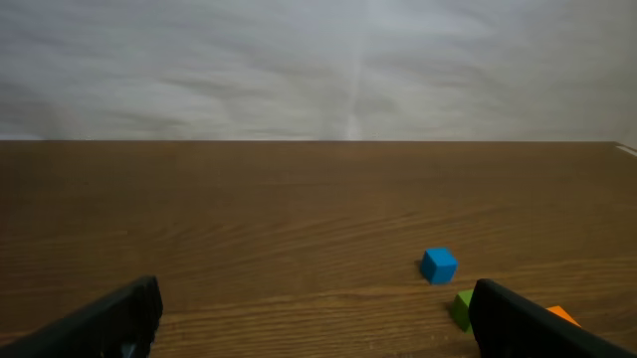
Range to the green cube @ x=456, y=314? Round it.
about 12 inches
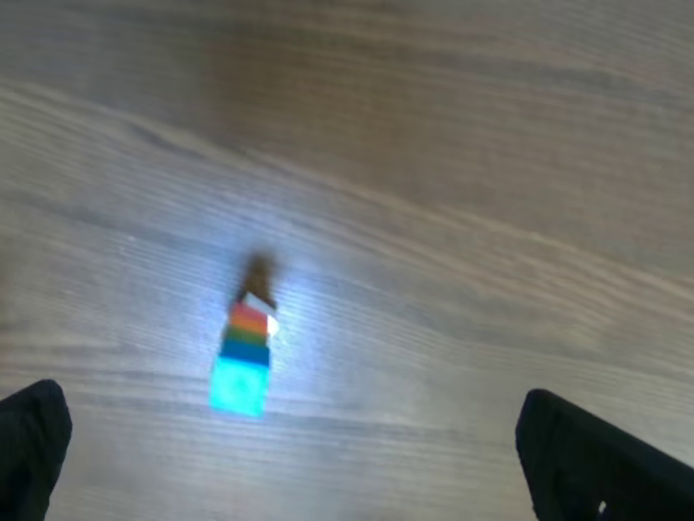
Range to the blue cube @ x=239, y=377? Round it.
about 9 inches
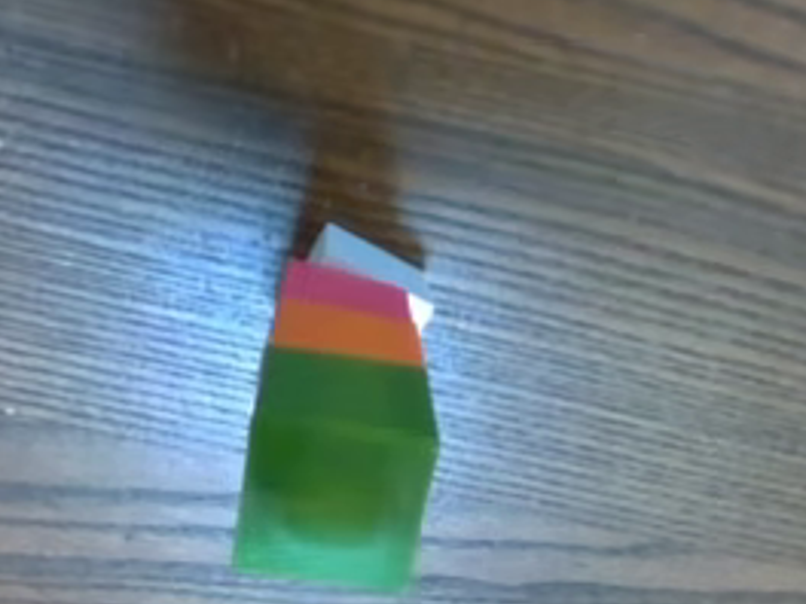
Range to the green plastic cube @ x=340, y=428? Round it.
about 5 inches
